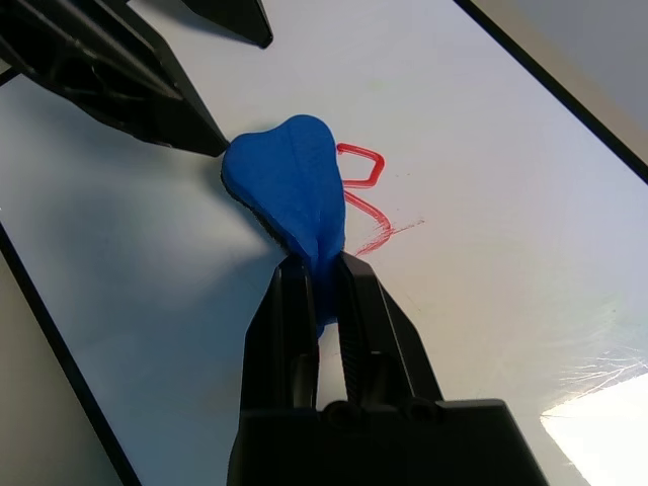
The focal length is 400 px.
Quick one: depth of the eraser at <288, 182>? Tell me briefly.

14.4 cm.

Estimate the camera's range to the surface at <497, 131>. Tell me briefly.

18.9 cm from the camera.

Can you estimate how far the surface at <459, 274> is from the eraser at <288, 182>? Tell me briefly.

Roughly 8.6 cm.

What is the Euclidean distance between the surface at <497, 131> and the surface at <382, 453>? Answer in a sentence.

My estimate is 17.0 cm.

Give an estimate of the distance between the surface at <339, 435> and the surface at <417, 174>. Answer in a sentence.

They're about 14.0 cm apart.

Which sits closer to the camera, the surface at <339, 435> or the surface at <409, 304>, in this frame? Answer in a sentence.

The surface at <339, 435> sits closer.

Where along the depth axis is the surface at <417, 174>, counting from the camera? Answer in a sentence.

It's 18.3 cm away.

